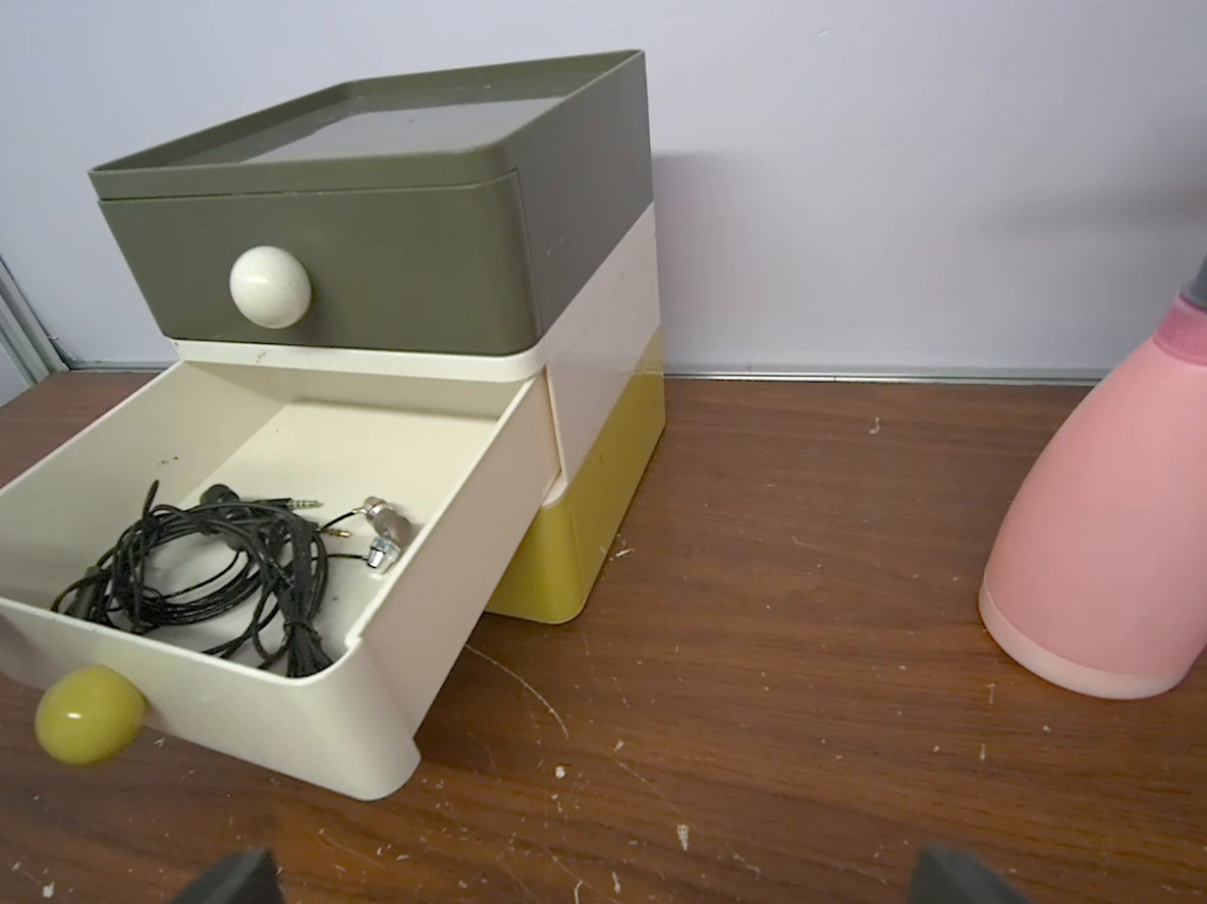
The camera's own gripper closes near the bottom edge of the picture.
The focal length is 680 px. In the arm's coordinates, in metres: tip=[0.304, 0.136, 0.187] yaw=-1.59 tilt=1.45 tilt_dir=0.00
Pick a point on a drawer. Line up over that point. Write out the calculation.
Drawer: at (443, 445)
Going straight down, the gripper lands: below the image
Offset right in the image ≈ -0.076 m
Offset up in the image ≈ 0.252 m
Image right, in the arm's axes = (cos(yaw), sin(yaw)) = (cos(-1.59), sin(-1.59)) = (-0.019, -1.000)
Image up, in the arm's axes = (-sin(yaw), cos(yaw)) = (1.000, -0.019)
Move = offset right · image right + offset up · image up = -0.076 · (-0.019, -1.000) + 0.252 · (1.000, -0.019) = (0.253, 0.071) m
Goal = tip + move = (0.304, 0.136) + (0.253, 0.071) = (0.557, 0.207) m
Distance to move = √(0.253² + 0.071²) = 0.263 m
Lined up before the move (within 0.02 m)? 0.263 ≥ 0.02, so no
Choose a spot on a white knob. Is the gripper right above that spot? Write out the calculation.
White knob: at (266, 276)
Going straight down, the gripper lands: below the image
Offset right in the image ≈ -0.115 m
Offset up in the image ≈ 0.213 m
Image right, in the arm's axes = (cos(yaw), sin(yaw)) = (cos(-1.59), sin(-1.59)) = (-0.019, -1.000)
Image up, in the arm's axes = (-sin(yaw), cos(yaw)) = (1.000, -0.019)
Move = offset right · image right + offset up · image up = -0.115 · (-0.019, -1.000) + 0.213 · (1.000, -0.019) = (0.215, 0.111) m
Goal = tip + move = (0.304, 0.136) + (0.215, 0.111) = (0.519, 0.247) m
Distance to move = √(0.215² + 0.111²) = 0.242 m
Lined up (within 0.02 m)? 0.242 ≥ 0.02, so no
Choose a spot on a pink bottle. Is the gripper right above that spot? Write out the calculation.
Pink bottle: at (1115, 568)
Going straight down, the gripper lands: below the image
Offset right in the image ≈ 0.194 m
Offset up in the image ≈ 0.156 m
Image right, in the arm's axes = (cos(yaw), sin(yaw)) = (cos(-1.59), sin(-1.59)) = (-0.019, -1.000)
Image up, in the arm's axes = (-sin(yaw), cos(yaw)) = (1.000, -0.019)
Move = offset right · image right + offset up · image up = 0.194 · (-0.019, -1.000) + 0.156 · (1.000, -0.019) = (0.152, -0.197) m
Goal = tip + move = (0.304, 0.136) + (0.152, -0.197) = (0.456, -0.061) m
Distance to move = √(0.152² + (-0.197)²) = 0.249 m
Lined up (within 0.02 m)? 0.249 ≥ 0.02, so no
